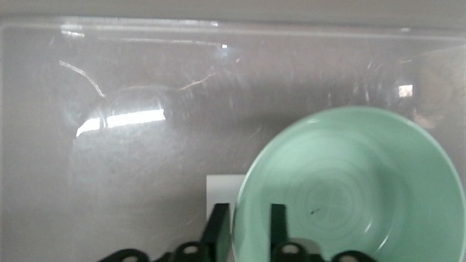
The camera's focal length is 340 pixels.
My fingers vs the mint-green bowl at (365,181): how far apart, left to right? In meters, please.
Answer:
right 0.07 m
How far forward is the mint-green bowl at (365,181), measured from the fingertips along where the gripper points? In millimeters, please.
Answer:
~56 mm
